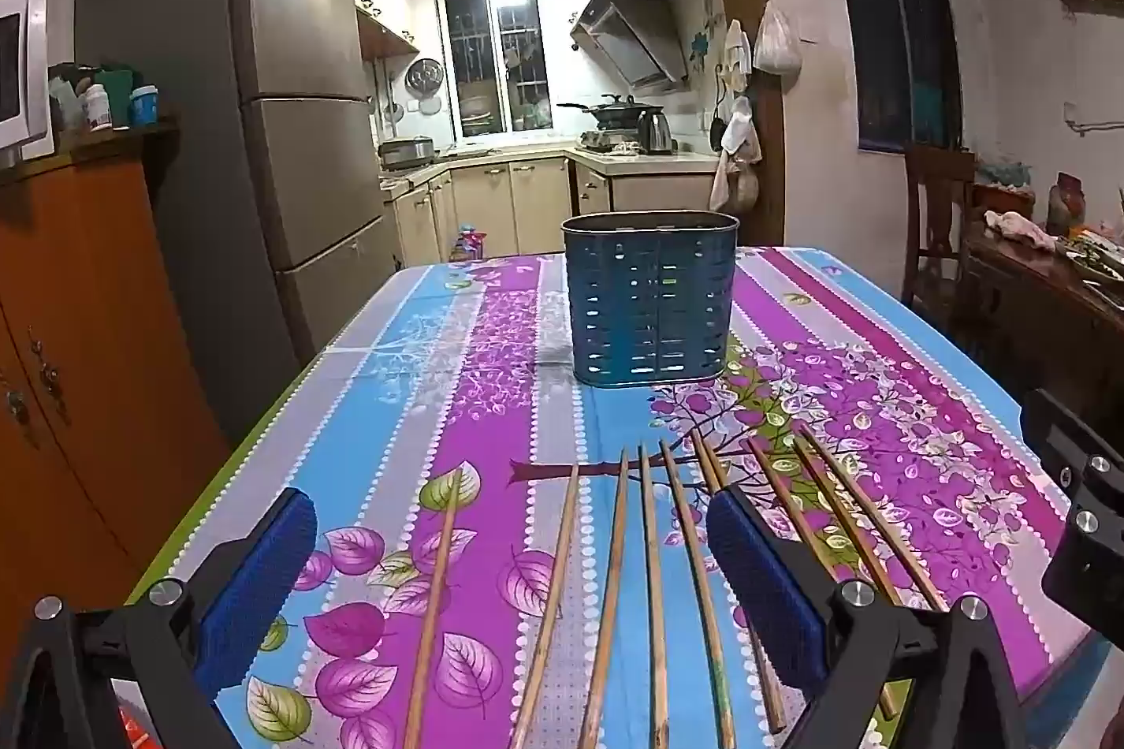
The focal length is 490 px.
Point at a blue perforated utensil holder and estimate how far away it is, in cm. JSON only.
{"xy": [651, 276], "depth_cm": 38.2}
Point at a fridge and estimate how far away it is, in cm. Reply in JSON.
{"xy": [217, 1], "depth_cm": 64.3}
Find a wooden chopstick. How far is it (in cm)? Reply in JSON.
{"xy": [572, 489], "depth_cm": 31.6}
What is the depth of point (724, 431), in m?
0.352
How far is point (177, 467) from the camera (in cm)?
78.4
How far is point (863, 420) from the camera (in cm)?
32.8
